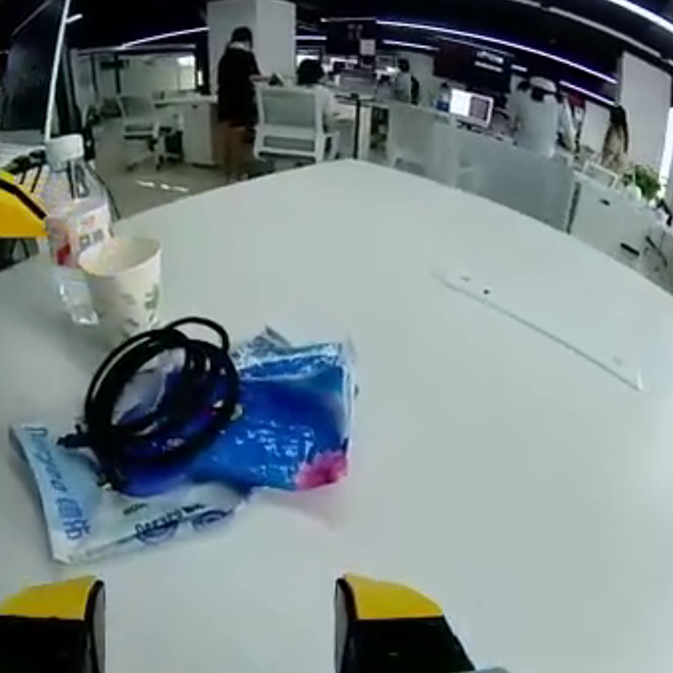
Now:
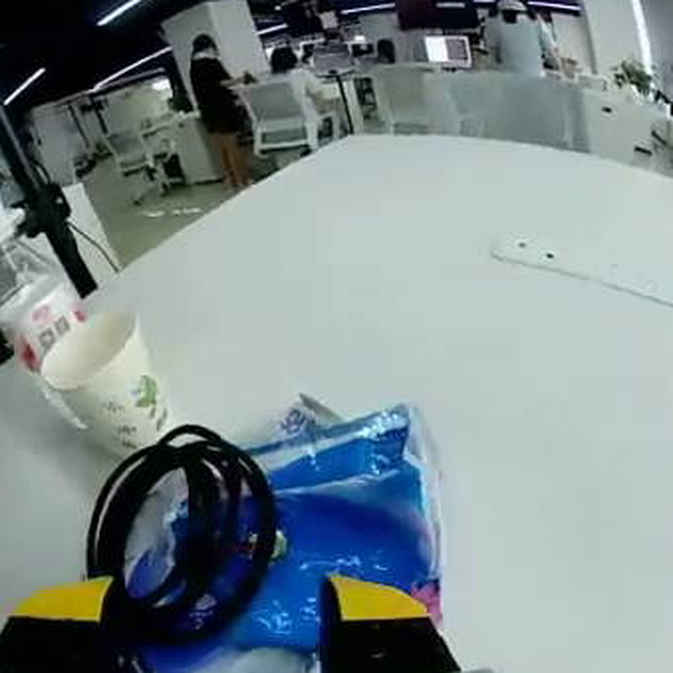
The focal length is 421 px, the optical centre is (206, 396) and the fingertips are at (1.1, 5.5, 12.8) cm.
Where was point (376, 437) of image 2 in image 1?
[319, 357]
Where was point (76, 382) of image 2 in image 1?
[108, 272]
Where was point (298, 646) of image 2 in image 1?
[239, 481]
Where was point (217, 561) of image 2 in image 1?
[189, 414]
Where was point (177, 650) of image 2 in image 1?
[147, 469]
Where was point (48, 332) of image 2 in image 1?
[86, 237]
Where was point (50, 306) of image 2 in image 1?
[95, 218]
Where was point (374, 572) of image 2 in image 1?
[301, 437]
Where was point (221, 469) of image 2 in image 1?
[209, 355]
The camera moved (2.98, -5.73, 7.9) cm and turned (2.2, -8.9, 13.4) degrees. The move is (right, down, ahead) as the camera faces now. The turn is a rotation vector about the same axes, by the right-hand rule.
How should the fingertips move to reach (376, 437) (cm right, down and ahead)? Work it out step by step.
Same point in image 1: (319, 357)
Lens distortion: small
Corrected for the turn = (319, 357) rotated by (-2.2, 8.9, -13.4) degrees = (380, 337)
Parallax in y = 337 - 437 = -100 px
Pixels from centre = 337 - 396 = -59 px
Depth = (focal length * move down - pixels from centre * move ahead) / parallax = (421 * (-5.73) - (-59) * 7.9) / (-100) = (-2412.33 - (-466.1)) / (-100) = -1946.23 / (-100) = 19.5 cm
Right of the camera ≈ 8.3 cm
Down from the camera ≈ 2.1 cm
From the fingertips = (right, down, depth) - fingertips = (8.3, 2.1, 19.5) - (1.1, 5.5, 12.8) = (7.2, -3.4, 6.7) cm
Between the fingers? no
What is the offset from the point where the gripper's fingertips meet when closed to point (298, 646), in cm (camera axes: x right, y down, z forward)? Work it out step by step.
Same point in image 1: (239, 481)
Lens distortion: too large to triangulate
Estimated depth ≈ 14.8 cm
Right of the camera ≈ 3.8 cm
Down from the camera ≈ 10.3 cm
From the fingertips = (right, down, depth) - fingertips = (3.8, 10.3, 14.8) - (1.1, 5.5, 12.8) = (2.7, 4.8, 2.0) cm
Between the fingers? no
